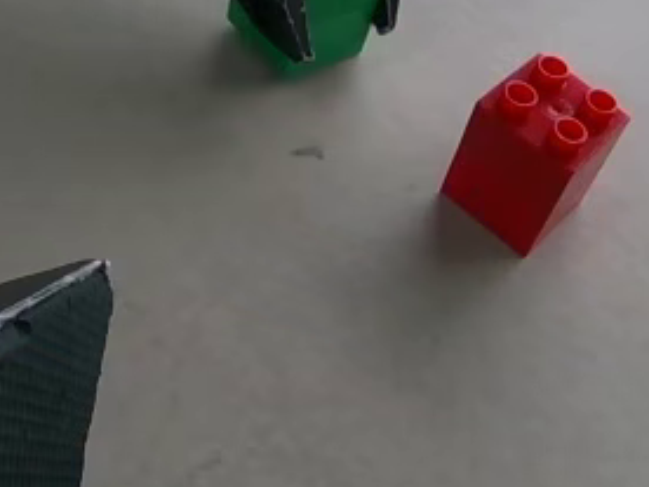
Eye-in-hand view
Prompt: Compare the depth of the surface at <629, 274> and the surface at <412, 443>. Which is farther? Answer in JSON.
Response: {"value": "surface at <629, 274>"}

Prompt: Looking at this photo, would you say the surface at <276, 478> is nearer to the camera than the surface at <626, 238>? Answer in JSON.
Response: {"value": true}

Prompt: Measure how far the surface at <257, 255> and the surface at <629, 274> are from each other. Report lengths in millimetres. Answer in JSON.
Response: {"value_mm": 97}

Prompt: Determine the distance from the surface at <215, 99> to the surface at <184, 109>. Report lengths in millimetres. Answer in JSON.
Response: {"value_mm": 9}

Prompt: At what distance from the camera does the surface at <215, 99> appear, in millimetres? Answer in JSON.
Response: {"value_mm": 252}

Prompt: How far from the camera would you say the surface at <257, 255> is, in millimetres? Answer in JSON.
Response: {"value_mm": 226}

